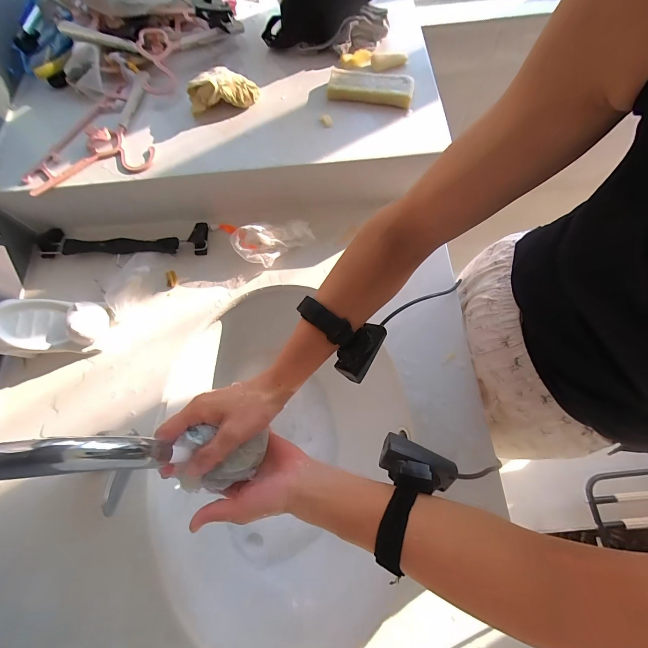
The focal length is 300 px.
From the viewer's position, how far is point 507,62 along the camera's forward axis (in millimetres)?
1056

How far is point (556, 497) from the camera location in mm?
1111

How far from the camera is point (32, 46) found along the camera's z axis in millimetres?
517

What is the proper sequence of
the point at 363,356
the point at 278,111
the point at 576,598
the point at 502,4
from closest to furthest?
the point at 576,598 < the point at 363,356 < the point at 278,111 < the point at 502,4

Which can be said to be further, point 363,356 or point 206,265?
point 206,265

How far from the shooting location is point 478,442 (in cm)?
40.3

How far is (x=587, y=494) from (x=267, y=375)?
131.2 cm

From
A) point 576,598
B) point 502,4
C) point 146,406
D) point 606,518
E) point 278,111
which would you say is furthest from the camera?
point 606,518

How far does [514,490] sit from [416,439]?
106.8 cm

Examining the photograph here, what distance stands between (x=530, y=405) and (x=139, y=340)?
54.1 cm

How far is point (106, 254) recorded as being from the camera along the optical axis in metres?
0.504

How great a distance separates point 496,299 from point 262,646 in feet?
1.697

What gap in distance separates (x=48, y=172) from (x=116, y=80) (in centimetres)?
19.6

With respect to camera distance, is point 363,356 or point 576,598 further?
point 363,356

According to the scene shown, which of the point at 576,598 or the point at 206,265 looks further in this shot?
the point at 206,265

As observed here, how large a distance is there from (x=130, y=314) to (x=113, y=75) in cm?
40.5

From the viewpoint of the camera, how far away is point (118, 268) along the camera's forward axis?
0.493 metres

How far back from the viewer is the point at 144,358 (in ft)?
1.500

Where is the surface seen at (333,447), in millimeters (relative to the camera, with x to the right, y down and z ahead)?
(16, 206, 507)

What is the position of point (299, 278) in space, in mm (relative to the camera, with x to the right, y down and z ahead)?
(-39, -73, 494)

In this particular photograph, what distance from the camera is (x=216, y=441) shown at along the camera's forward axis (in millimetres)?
286

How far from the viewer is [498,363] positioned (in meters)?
0.382

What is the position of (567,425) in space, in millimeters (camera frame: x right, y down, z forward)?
(280, 117, 351)
